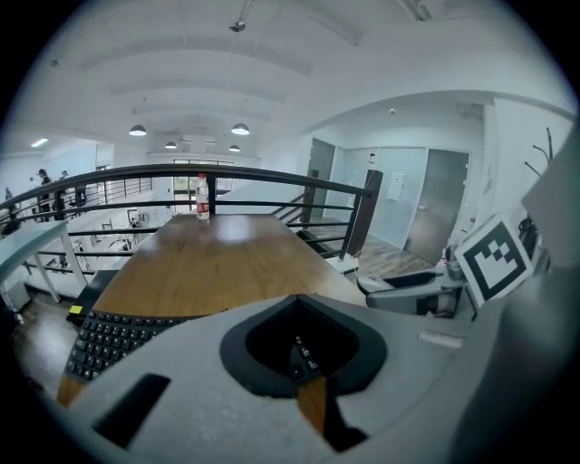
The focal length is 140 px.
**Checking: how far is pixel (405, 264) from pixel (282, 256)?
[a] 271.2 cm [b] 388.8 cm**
[a] 271.2 cm

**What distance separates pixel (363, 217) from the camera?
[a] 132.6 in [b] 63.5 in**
[b] 63.5 in

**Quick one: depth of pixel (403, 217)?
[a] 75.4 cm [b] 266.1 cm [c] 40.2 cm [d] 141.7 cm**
[b] 266.1 cm

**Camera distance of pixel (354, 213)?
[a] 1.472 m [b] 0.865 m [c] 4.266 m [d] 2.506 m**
[a] 1.472 m

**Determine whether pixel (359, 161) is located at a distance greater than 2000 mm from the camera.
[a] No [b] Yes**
[b] Yes

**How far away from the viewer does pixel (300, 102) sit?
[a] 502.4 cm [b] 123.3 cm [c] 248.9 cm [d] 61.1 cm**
[c] 248.9 cm

